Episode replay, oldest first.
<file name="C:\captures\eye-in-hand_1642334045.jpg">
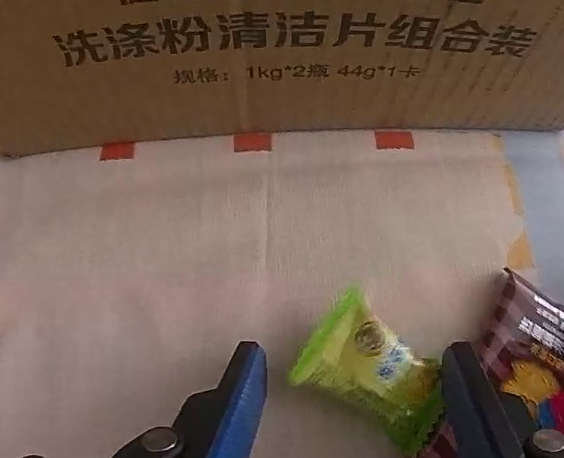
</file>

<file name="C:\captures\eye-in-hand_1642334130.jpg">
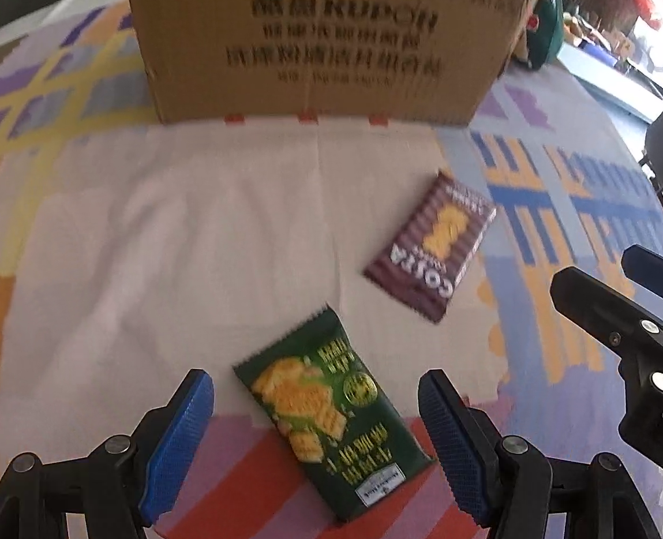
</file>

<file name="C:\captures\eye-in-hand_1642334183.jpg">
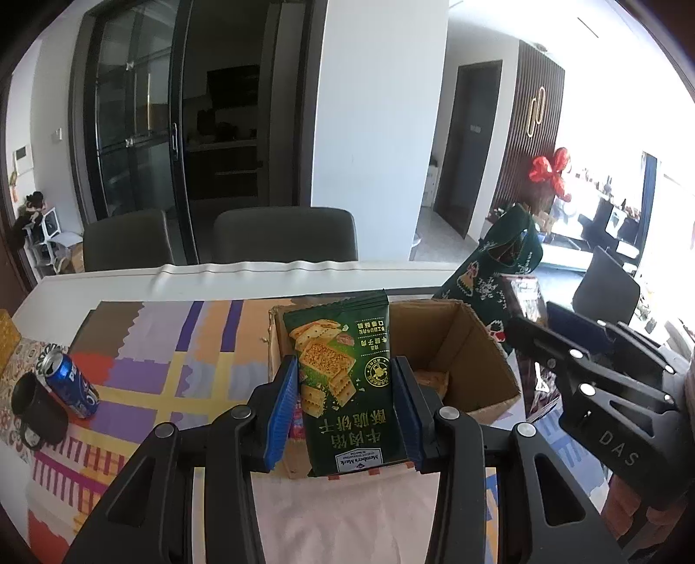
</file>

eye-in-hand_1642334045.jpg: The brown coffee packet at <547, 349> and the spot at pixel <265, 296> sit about 3.5 inches from each other.
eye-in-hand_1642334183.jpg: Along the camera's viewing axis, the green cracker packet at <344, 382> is 4.4 inches out.
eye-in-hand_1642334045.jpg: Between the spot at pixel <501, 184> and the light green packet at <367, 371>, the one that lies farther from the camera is the spot at pixel <501, 184>.
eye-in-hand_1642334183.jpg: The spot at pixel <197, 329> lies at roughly 17.0 inches from the camera.
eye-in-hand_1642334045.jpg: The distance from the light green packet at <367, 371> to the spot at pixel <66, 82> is 4.7 inches.
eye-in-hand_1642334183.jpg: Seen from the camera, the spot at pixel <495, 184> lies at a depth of 82.3 inches.
